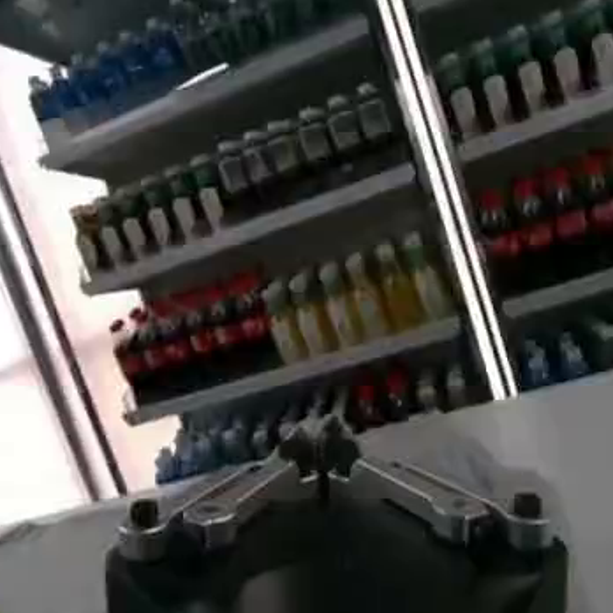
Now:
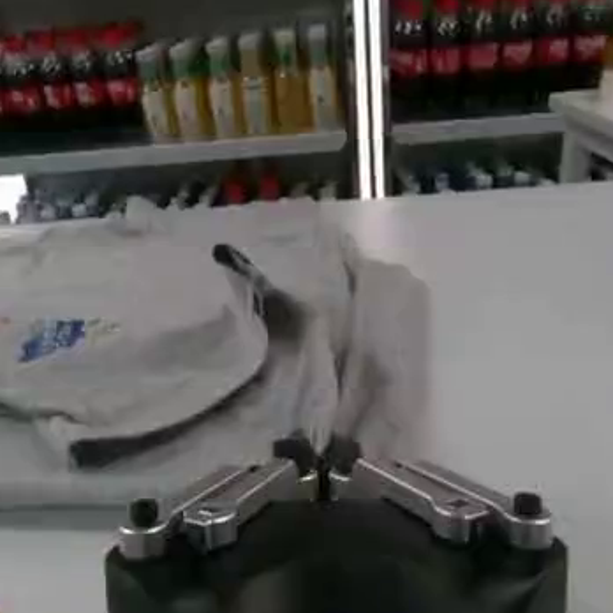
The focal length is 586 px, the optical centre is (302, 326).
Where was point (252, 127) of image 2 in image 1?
[371, 333]
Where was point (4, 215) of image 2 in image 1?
[166, 450]
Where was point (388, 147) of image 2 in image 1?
[502, 322]
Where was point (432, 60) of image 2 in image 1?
[523, 238]
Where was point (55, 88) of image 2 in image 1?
[199, 336]
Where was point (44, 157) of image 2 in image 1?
[196, 395]
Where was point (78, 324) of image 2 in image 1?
hidden
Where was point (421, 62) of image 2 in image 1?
[514, 242]
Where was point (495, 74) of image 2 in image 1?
[589, 237]
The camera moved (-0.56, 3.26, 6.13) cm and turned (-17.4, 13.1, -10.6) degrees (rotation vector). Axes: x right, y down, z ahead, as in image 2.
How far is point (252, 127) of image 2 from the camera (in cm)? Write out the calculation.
Match in image 1: (371, 333)
Lens distortion: small
Corrected for the turn = (371, 333) rotated by (17.4, -13.1, 10.6) degrees = (251, 151)
Parallax in y = 151 - 127 = 24 px
Pixels from centre = 151 - 326 = -175 px
Depth = (focal length * move down - pixels from centre * move ahead) / parallax = (586 * 3.26 - (-175) * 6.13) / 24 = (1910.36 - (-1072.75)) / 24 = 2983.11 / 24 = 124.3 cm
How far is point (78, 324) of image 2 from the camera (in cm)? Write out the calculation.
Match in image 1: hidden, so can't triangulate
Depth: about 35.6 cm
